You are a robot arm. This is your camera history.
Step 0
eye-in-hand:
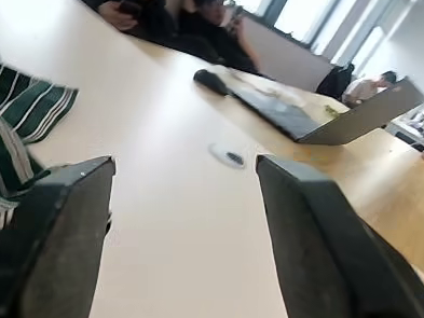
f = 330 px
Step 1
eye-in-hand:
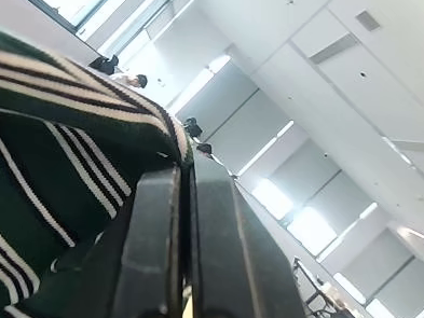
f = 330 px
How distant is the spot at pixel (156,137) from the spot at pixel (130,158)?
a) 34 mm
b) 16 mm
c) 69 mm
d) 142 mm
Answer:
b
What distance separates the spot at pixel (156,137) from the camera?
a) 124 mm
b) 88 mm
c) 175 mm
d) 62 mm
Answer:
b
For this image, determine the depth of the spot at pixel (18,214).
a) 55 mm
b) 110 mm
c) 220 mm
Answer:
b
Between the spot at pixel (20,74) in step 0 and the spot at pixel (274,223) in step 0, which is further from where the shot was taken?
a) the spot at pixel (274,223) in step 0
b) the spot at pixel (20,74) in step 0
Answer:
b
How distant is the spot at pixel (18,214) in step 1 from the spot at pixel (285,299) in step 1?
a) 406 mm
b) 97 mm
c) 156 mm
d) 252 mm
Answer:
b
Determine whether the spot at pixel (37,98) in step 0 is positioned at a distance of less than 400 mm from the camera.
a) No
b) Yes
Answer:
b
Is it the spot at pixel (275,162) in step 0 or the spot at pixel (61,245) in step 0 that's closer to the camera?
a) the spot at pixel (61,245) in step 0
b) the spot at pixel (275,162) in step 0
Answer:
a
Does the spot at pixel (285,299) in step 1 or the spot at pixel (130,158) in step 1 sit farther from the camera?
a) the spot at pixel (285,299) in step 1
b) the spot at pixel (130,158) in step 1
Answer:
b
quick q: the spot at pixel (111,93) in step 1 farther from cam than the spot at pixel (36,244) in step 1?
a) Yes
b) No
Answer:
b
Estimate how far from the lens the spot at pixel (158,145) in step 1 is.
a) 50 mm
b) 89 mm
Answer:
b
